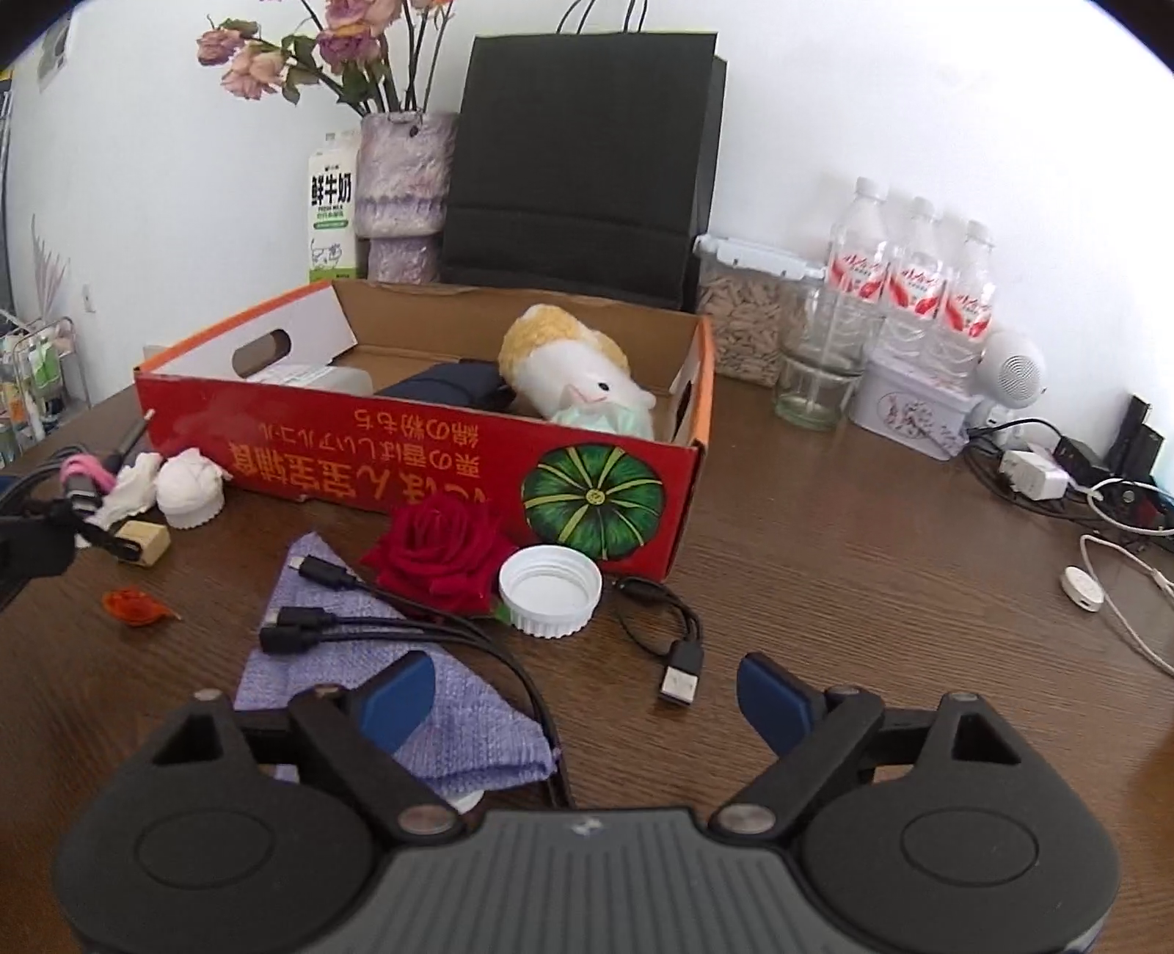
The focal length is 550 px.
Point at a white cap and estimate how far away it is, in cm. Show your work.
Pixel: (551, 589)
Edges: (499, 592), (601, 592)
Apparent span = 601 - 499 = 102 px
Actual span: about 4.0 cm
Depth = focal length * actual span / apparent span = 550 * 4.0 / 102 = 21.6 cm
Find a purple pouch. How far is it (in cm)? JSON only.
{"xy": [469, 726], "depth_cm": 15.0}
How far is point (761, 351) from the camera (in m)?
0.464
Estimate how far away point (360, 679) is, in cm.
16.6
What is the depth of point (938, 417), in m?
0.398
